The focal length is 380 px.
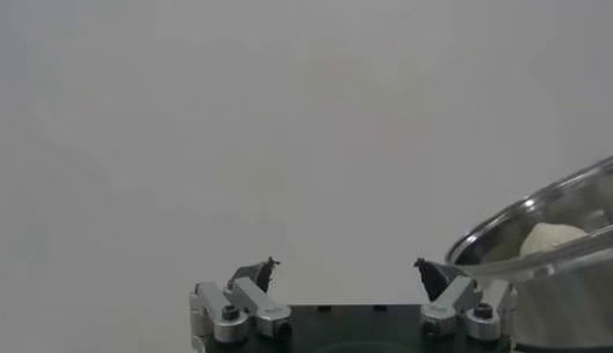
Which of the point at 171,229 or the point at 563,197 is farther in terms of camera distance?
the point at 171,229

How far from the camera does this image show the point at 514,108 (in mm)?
715

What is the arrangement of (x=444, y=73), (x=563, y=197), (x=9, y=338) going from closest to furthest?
(x=563, y=197)
(x=9, y=338)
(x=444, y=73)

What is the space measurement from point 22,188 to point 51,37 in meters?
0.242

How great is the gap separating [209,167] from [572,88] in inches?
28.08

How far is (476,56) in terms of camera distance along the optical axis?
0.723 meters

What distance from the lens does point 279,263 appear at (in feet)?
1.997

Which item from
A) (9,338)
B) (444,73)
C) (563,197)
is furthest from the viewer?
(444,73)

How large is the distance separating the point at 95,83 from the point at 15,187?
196mm

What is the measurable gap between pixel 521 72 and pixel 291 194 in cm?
51.3

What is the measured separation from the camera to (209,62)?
64.7cm

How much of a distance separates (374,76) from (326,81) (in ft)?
0.291

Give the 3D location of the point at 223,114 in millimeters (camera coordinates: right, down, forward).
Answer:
(-135, -101, 636)

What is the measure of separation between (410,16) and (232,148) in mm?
414

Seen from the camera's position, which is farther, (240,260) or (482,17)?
(482,17)

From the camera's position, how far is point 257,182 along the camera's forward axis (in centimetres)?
62.5

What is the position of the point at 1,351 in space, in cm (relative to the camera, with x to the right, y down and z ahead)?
(-43.3, 24.9, 55.7)

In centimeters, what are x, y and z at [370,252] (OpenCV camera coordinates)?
(10.8, 12.7, 63.2)

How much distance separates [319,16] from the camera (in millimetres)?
689

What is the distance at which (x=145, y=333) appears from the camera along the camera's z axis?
22.65 inches

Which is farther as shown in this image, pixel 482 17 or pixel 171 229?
pixel 482 17

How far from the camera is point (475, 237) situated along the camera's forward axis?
0.428 m

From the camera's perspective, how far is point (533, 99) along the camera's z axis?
72.2 cm
